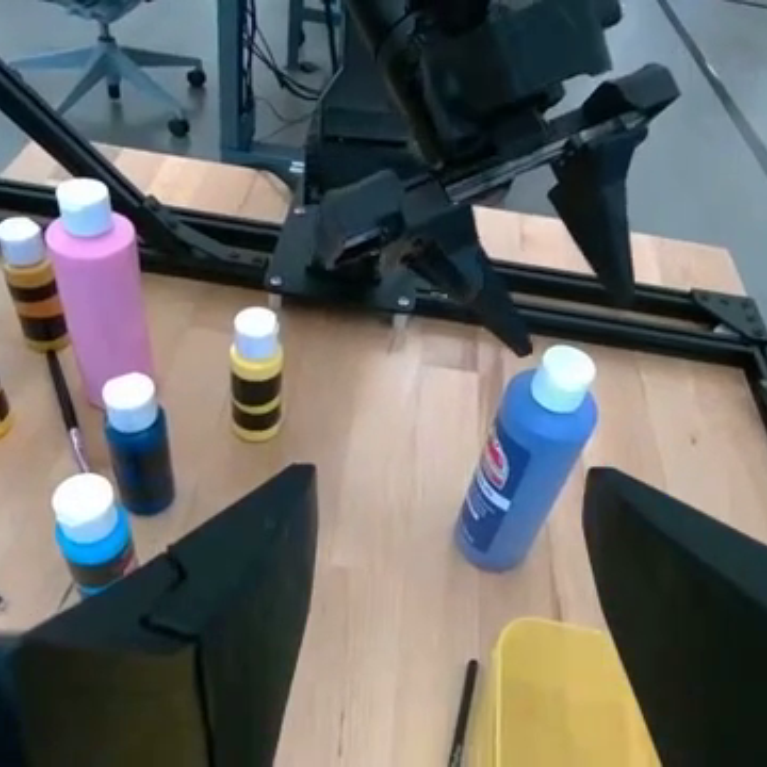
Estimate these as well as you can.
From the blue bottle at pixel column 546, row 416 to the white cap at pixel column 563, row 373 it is 24 millimetres.
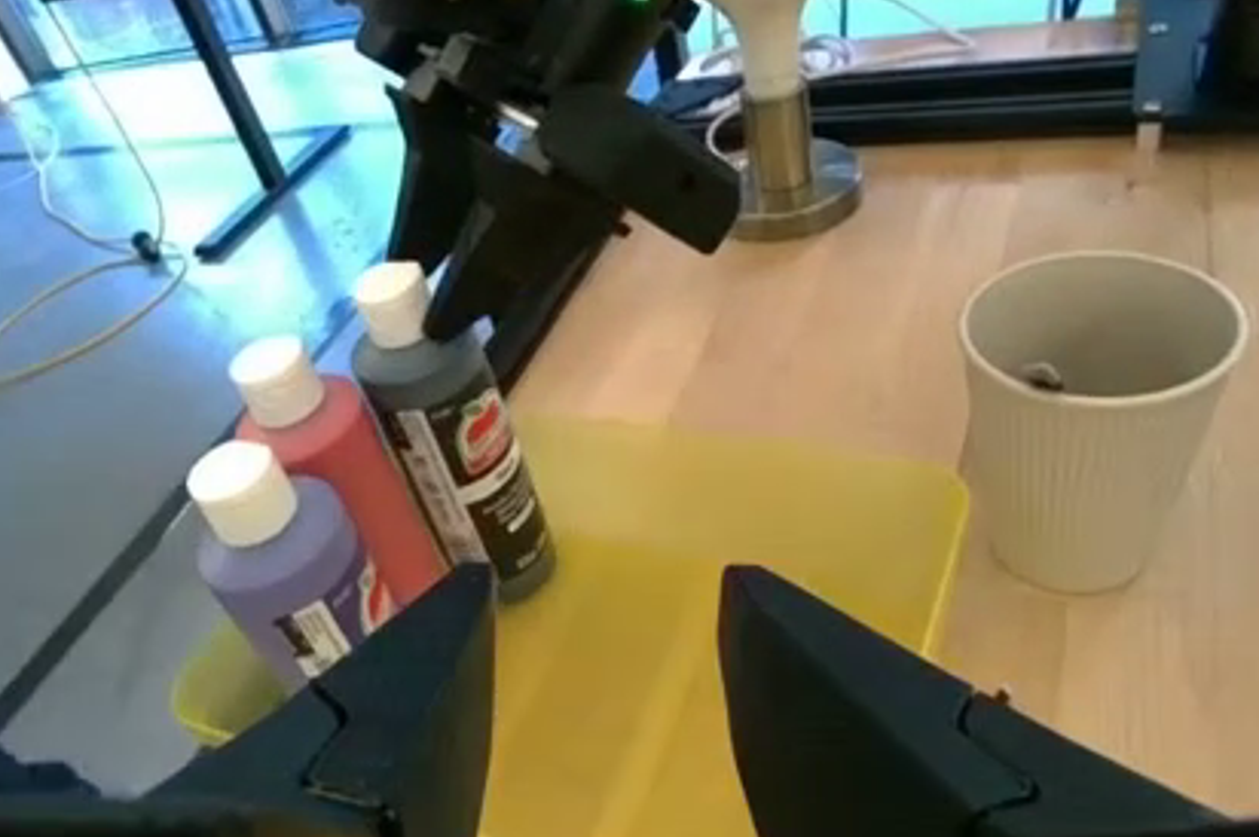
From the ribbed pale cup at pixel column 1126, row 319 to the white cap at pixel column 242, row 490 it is 311 millimetres.
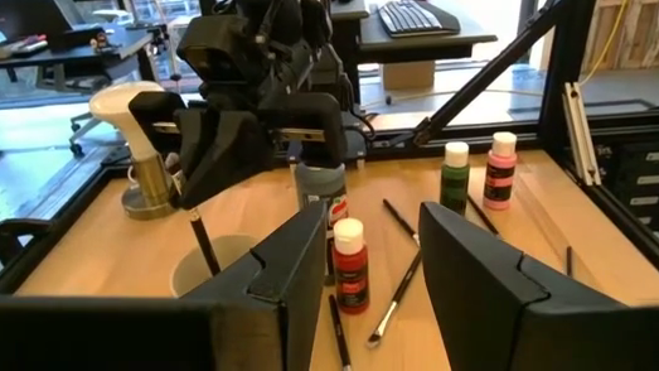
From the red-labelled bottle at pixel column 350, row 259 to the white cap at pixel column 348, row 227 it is 29 millimetres.
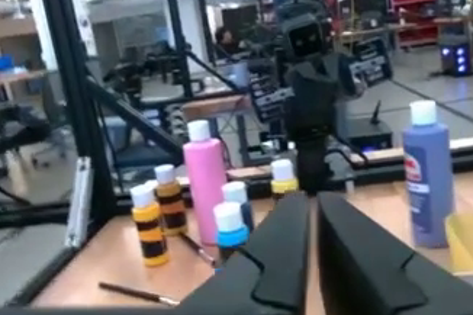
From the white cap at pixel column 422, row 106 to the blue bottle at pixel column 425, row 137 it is 36 millimetres.
